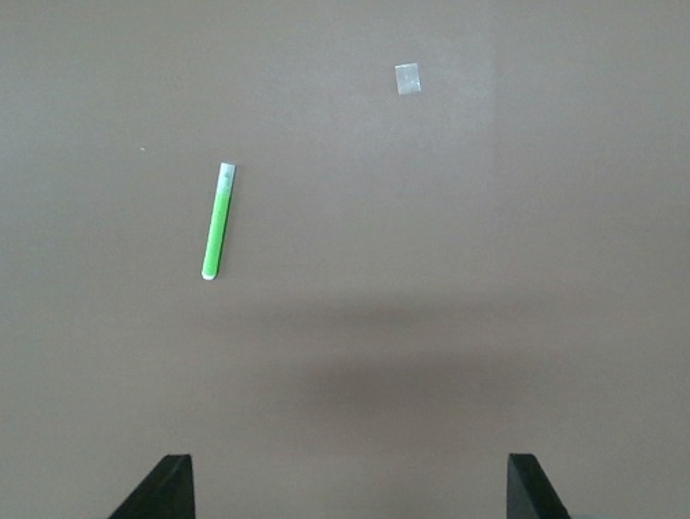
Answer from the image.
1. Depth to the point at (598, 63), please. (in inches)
Roughly 21.1in from the viewpoint.
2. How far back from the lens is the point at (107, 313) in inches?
Roughly 25.2in.
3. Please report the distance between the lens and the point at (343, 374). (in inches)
Close to 24.3in.
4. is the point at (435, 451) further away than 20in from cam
Yes
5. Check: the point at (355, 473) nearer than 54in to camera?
Yes
